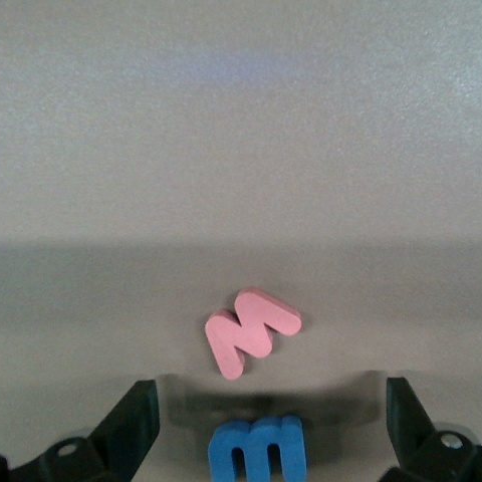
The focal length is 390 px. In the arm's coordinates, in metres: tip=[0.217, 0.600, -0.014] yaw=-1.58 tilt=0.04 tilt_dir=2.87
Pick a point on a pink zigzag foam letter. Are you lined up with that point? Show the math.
Pink zigzag foam letter: pixel (261, 311)
Going straight down, the gripper lands at: (272, 384)
Offset right in the image ≈ -0.002 m
Offset up in the image ≈ 0.038 m
Image right, in the arm's axes = (cos(yaw), sin(yaw)) = (cos(-1.58), sin(-1.58)) = (-0.009, -1.000)
Image up, in the arm's axes = (-sin(yaw), cos(yaw)) = (1.000, -0.009)
Move = offset right × image right + offset up × image up = -0.002 × (-0.009, -1.000) + 0.038 × (1.000, -0.009) = (0.038, 0.002) m
Target = tip + move = (0.217, 0.600) + (0.038, 0.002) = (0.255, 0.602) m
Length of the move = √(0.038² + 0.002²) = 0.038 m
Lined up (within 0.02 m)? 0.038 ≥ 0.02, so no
